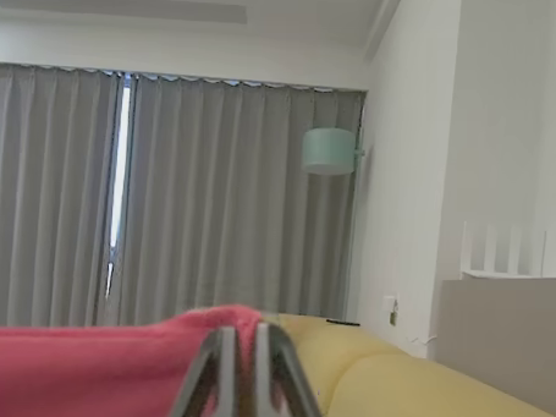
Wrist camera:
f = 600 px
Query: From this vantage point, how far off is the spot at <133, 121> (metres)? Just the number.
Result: 3.78
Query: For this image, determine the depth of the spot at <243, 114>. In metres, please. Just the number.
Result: 3.80
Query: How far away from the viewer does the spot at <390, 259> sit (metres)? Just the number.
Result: 2.47
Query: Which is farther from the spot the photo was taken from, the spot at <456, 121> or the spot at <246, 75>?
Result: spot at <246, 75>
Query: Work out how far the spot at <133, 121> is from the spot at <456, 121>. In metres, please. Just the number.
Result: 2.42
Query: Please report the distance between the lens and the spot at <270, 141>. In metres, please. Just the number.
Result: 3.78
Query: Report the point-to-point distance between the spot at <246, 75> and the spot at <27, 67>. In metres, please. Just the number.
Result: 1.37
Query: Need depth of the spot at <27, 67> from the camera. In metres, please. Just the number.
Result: 3.81
